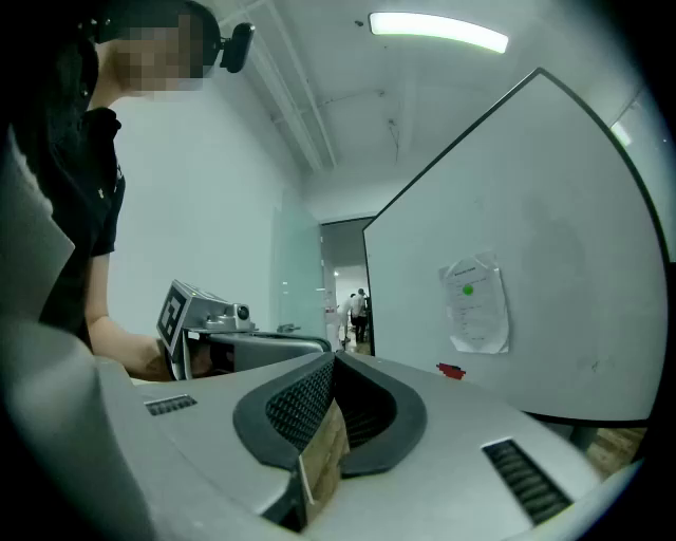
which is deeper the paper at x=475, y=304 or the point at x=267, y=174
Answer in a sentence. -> Between the point at x=267, y=174 and the paper at x=475, y=304, the one that lies farther from the camera is the point at x=267, y=174.
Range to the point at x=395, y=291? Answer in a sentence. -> The distance between the lens and the point at x=395, y=291 is 750 mm.
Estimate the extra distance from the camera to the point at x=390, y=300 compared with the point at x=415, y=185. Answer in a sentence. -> Along the optical axis, the point at x=390, y=300 lies beyond the point at x=415, y=185 by 184 mm.
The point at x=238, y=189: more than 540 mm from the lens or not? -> Yep
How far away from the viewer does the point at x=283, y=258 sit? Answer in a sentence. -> Looking through the camera, the point at x=283, y=258 is about 1462 mm away.
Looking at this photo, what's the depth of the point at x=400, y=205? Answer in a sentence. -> The camera depth at the point at x=400, y=205 is 708 mm.
